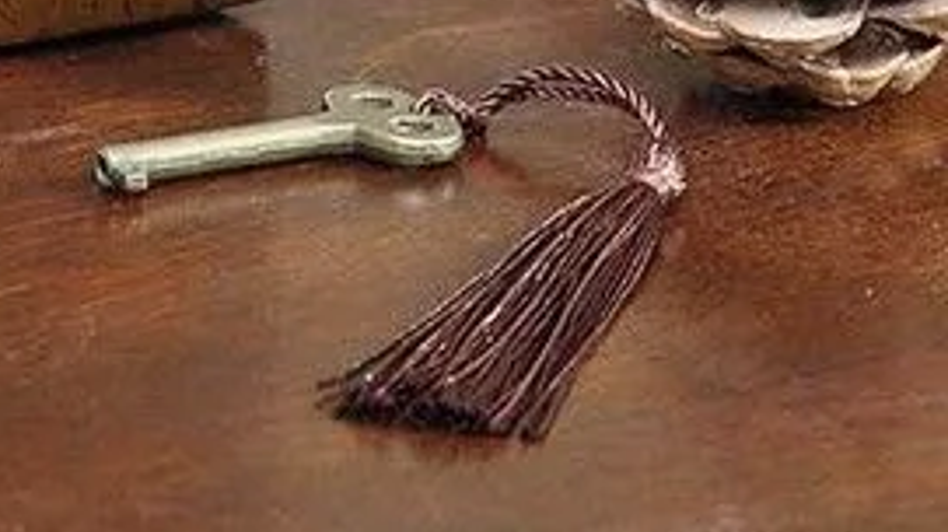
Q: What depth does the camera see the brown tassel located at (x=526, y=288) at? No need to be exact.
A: 100 centimetres
